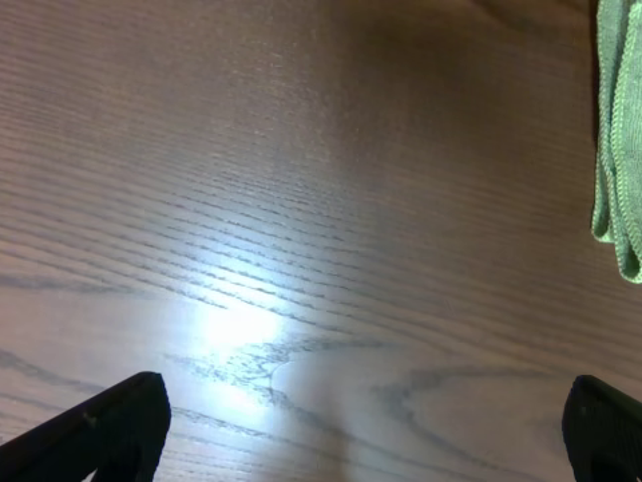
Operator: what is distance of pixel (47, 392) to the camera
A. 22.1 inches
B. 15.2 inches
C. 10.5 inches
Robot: C. 10.5 inches
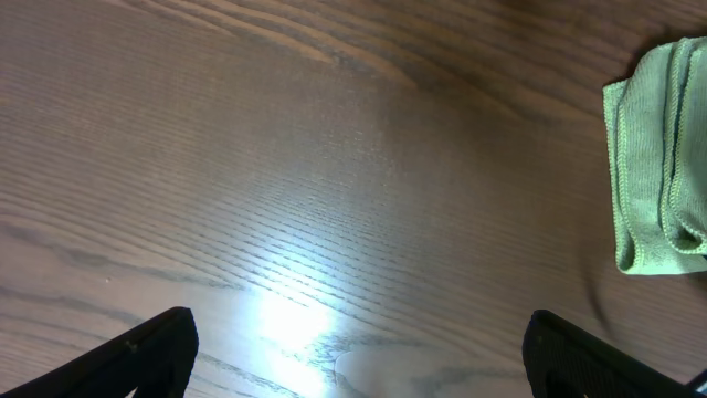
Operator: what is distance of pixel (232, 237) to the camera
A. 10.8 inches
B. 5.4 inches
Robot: A. 10.8 inches
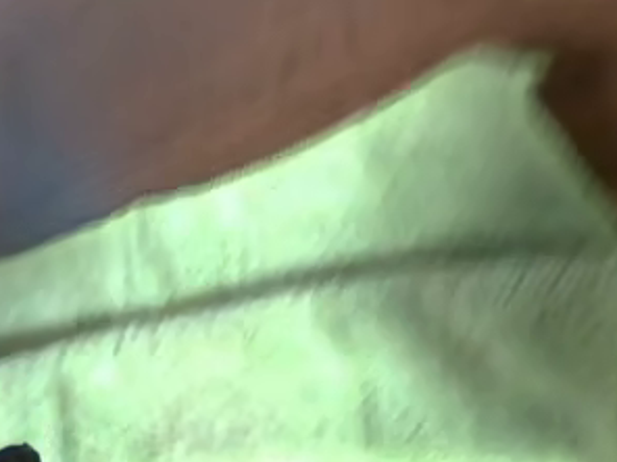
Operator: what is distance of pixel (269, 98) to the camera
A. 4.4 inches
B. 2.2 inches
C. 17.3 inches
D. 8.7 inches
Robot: D. 8.7 inches
